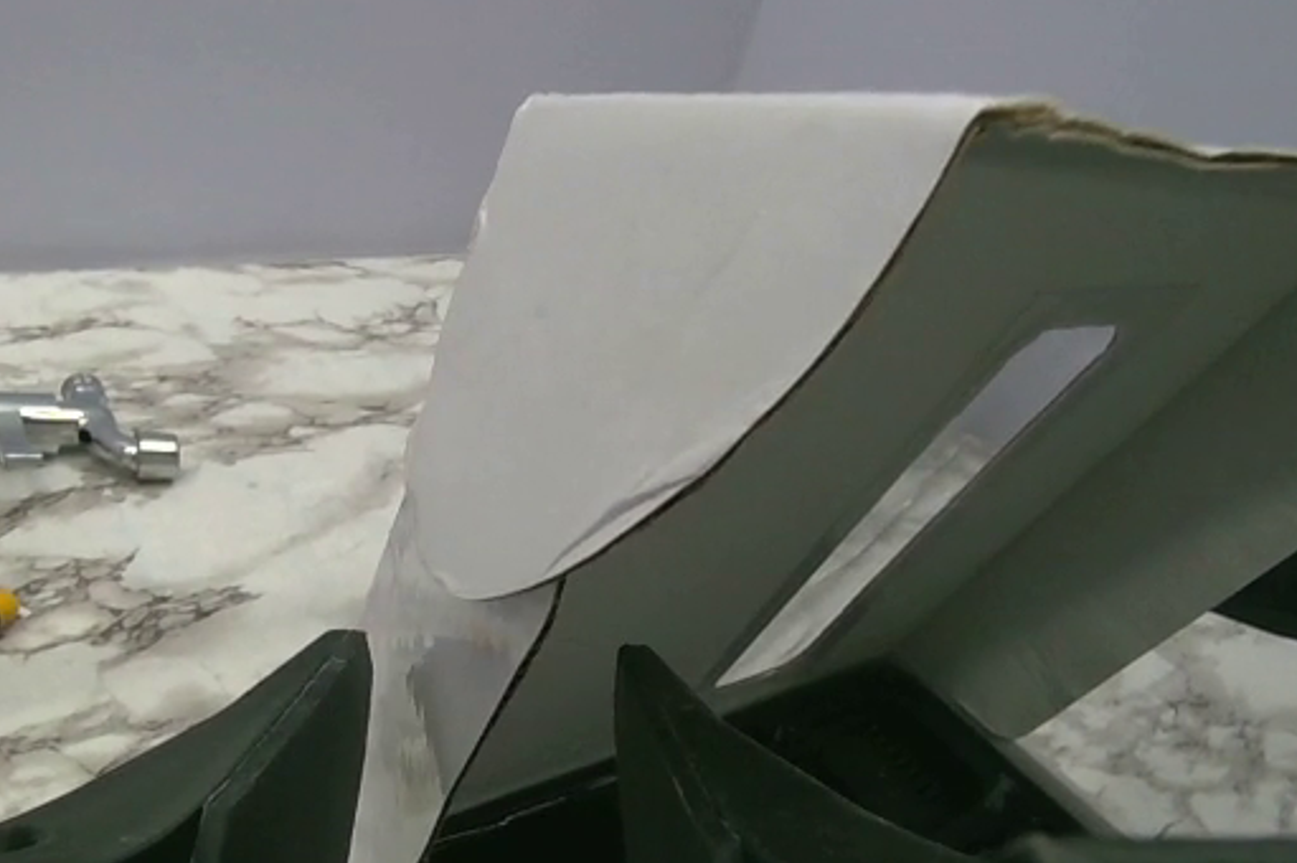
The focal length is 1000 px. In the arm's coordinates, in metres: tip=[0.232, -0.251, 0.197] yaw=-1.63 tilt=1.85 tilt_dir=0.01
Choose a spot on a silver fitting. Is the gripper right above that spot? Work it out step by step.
Silver fitting: at (29, 430)
Where the gripper would land: (482, 670)
Gap right in the picture: about -0.190 m
Gap up in the picture: about 0.286 m
Picture right, in the arm's axes = (cos(yaw), sin(yaw)) = (cos(-1.63), sin(-1.63)) = (-0.059, -0.998)
Picture up, in the arm's axes = (-sin(yaw), cos(yaw)) = (0.998, -0.059)
Move = gap right * picture right + gap up * picture up = -0.190 * (-0.059, -0.998) + 0.286 * (0.998, -0.059) = (0.297, 0.173) m
New position = tip + move = (0.232, -0.251) + (0.297, 0.173) = (0.529, -0.078) m
Length of the move = sqrt(0.297^2 + 0.173^2) = 0.344 m
Lined up (within 0.02 m)? 0.344 >= 0.02, so no
